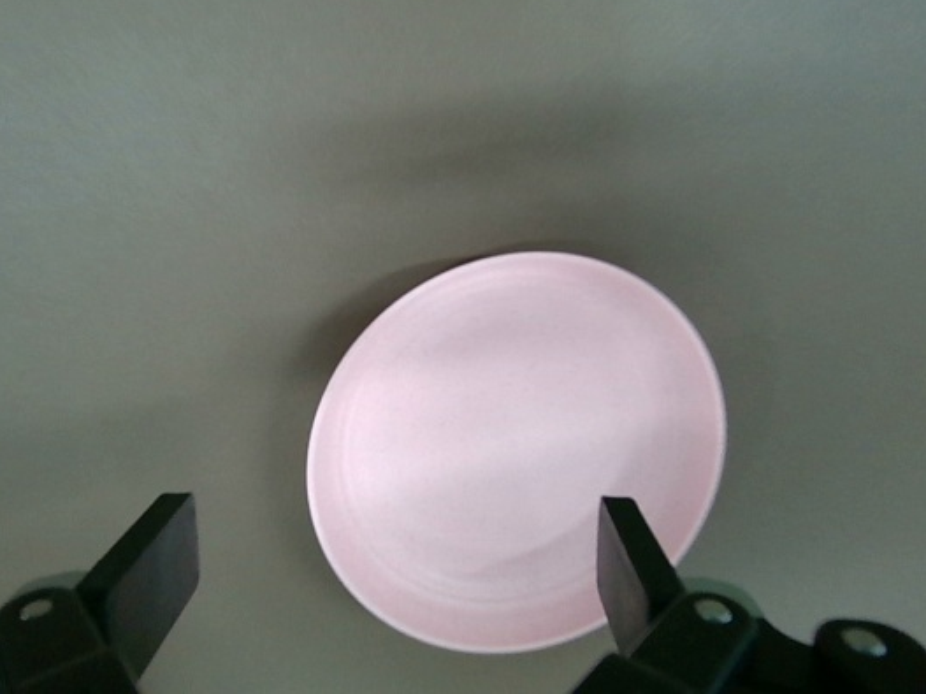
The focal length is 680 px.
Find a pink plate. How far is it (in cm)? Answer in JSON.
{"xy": [533, 385], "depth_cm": 33.3}
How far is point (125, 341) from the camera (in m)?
0.299
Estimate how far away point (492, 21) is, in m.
0.295
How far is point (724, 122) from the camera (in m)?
0.322
